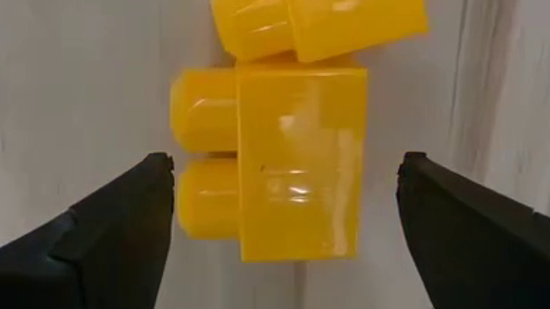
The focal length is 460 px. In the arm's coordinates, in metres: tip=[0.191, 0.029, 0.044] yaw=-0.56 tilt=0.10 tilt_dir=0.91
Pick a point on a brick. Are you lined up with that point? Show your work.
Brick: at (276, 173)
Going straight down, the gripper lands at: (279, 135)
Error right in the picture ~ -0.001 m
Error up in the picture ~ -0.012 m
Picture right, in the arm's axes = (cos(yaw), sin(yaw)) = (cos(-0.56), sin(-0.56)) = (0.847, -0.531)
Picture up, in the arm's axes = (-sin(yaw), cos(yaw)) = (0.531, 0.847)
Move = error right * picture right + error up * picture up = -0.001 * (0.847, -0.531) + (-0.012) * (0.531, 0.847) = (-0.007, -0.010) m
Goal = tip + move = (0.191, 0.029) + (-0.007, -0.010) = (0.184, 0.019) m
Distance to move = sqrt((-0.007)**2 + (-0.010)**2) = 0.012 m
Lined up (within 0.02 m)? 0.012 < 0.02, so yes
